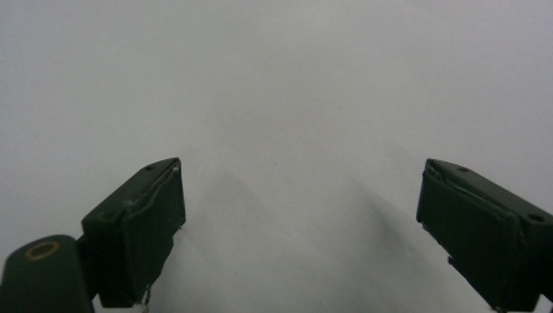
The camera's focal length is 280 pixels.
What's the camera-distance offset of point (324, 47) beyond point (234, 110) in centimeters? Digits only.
2.1
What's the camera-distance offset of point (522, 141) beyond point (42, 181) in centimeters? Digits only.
3.0
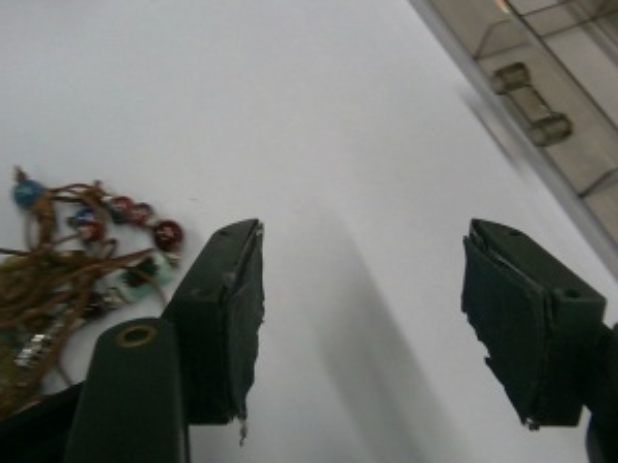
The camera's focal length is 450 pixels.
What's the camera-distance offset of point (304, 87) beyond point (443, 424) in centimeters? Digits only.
4.9
